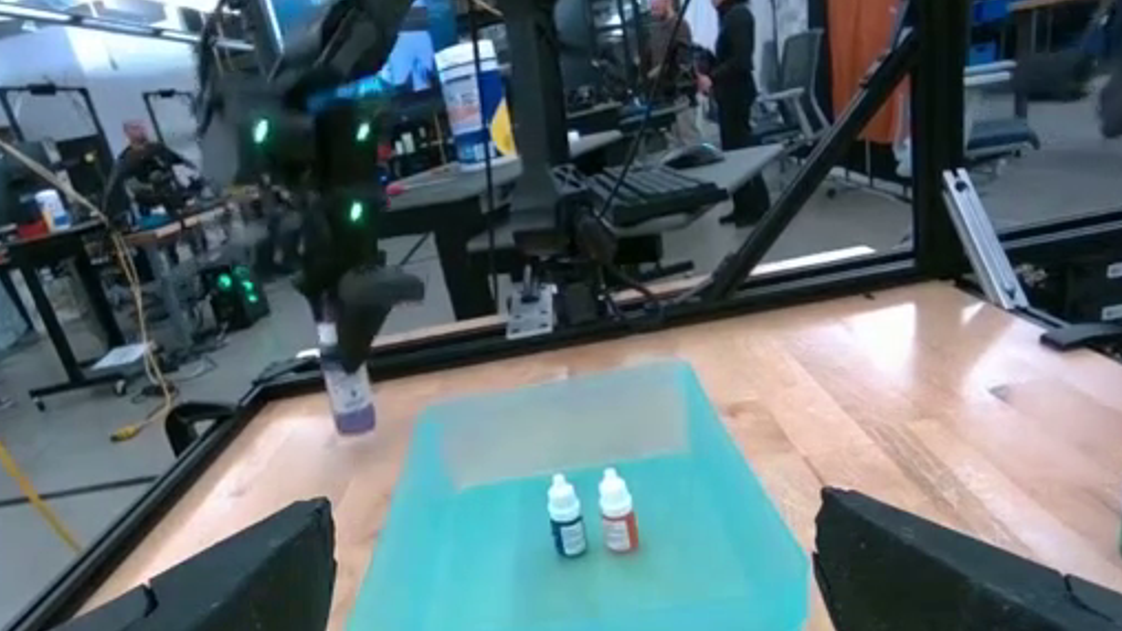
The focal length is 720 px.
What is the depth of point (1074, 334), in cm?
52.6
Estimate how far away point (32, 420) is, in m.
3.566
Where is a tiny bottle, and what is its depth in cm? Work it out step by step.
Pixel: (564, 504)
Edges: (557, 475), (573, 557)
Size in pixels = sqrt((573 - 557)^2 + (557 - 475)^2) = 84 px
Physical size ≈ 4.9 cm
Depth = focal length * physical size / size in pixels = 720 * 4.9 / 84 = 42.0 cm
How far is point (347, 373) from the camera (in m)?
0.609
